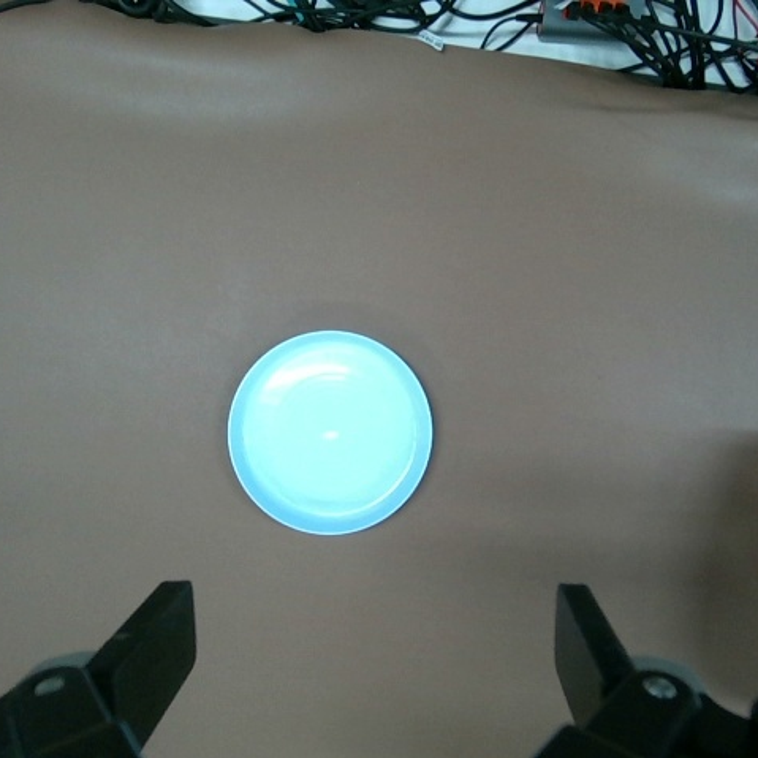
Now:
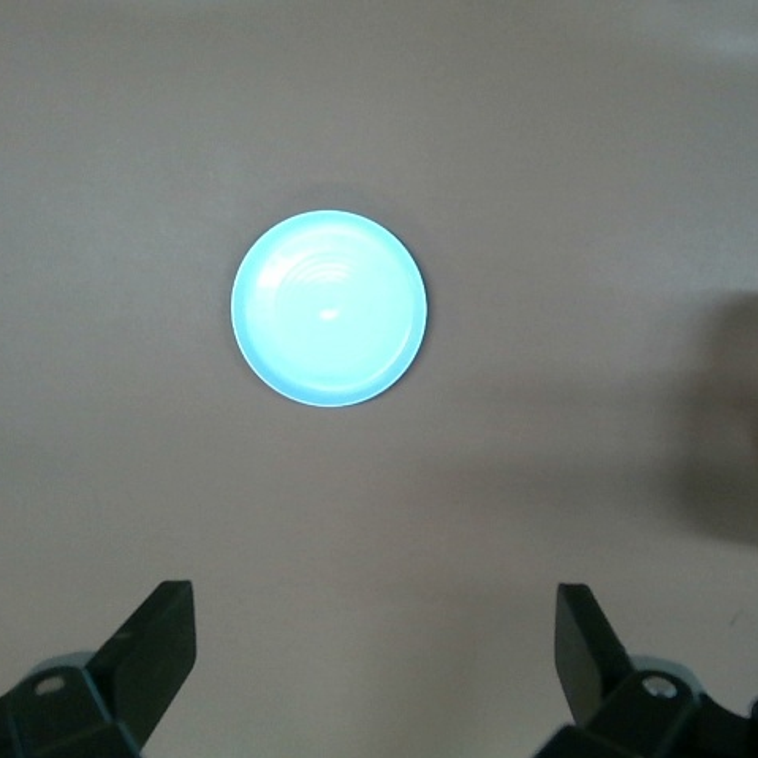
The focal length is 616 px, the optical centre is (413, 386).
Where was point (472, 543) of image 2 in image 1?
[469, 692]
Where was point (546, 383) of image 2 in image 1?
[554, 518]
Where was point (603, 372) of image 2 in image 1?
[613, 509]
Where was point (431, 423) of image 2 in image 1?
[430, 555]
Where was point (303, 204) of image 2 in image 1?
[310, 323]
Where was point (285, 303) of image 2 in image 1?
[285, 421]
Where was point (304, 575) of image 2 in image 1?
[282, 720]
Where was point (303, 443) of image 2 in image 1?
[292, 571]
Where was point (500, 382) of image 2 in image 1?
[505, 515]
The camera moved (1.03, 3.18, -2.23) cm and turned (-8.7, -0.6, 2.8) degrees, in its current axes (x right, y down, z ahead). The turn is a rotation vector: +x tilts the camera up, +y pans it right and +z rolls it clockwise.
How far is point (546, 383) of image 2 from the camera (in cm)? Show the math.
Match in image 1: (554, 518)
Lens distortion: small
With the camera's turn undone = (554, 518) rotated by (8.7, 0.6, -2.8) degrees = (562, 416)
Shift in y = 416 - 383 = 33 px
Pixels from centre = 416 - 386 = 30 px
Depth = (focal length * move down - pixels from centre * move ahead) / shift = (616 * 3.18 - 30 * (-2.23)) / 33 = (1958.88 - (-66.9)) / 33 = 2025.78 / 33 = 61.4 cm
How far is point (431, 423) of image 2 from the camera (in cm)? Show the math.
Match in image 1: (430, 555)
Lens distortion: small
With the camera's turn undone = (430, 555) rotated by (8.7, 0.6, -2.8) degrees = (442, 457)
Shift in y = 457 - 423 = 34 px
Pixels from centre = 457 - 386 = 71 px
Depth = (focal length * move down - pixels from centre * move ahead) / shift = (616 * 3.18 - 71 * (-2.23)) / 34 = (1958.88 - (-158.33)) / 34 = 2117.21 / 34 = 62.3 cm
